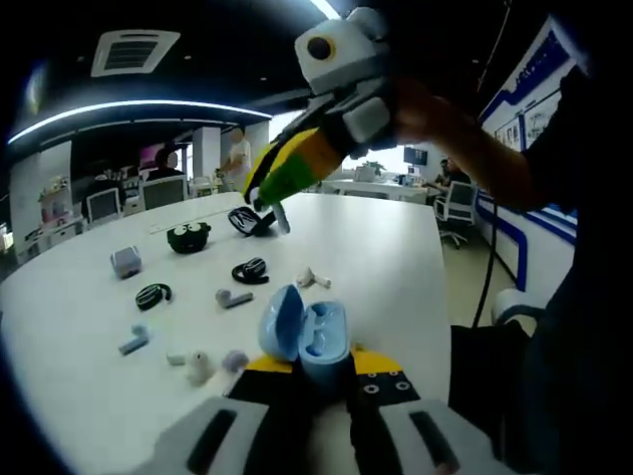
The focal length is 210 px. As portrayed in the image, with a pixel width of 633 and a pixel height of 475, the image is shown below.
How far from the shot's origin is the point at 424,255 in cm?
27.4

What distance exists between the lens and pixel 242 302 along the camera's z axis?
0.569 ft

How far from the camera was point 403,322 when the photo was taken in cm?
14.6

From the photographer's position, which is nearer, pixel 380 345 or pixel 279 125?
pixel 380 345

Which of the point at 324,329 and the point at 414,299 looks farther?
the point at 414,299

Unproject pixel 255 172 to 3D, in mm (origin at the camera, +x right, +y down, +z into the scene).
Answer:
(-39, -42, 127)

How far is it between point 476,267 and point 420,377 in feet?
7.747

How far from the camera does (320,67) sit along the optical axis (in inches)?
5.31

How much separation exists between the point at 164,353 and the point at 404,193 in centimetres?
226.2

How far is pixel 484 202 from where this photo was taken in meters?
2.841

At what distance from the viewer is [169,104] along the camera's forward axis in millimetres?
3020

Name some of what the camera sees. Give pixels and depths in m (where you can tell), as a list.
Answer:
- open black case (253, 221)
- white table (378, 252): 0.286 m
- pale blue earbud (281, 216): 0.122 m
- grey case (124, 262)
- open blue earbud case (304, 335): 0.090 m

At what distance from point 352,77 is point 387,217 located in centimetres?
40.3

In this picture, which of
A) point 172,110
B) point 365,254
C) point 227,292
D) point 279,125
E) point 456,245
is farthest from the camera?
point 279,125

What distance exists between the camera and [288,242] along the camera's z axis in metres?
0.324

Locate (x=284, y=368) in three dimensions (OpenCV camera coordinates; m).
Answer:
(-0.015, 0.057, 0.080)

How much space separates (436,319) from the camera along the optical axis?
14.4 cm

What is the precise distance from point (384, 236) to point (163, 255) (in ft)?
1.224
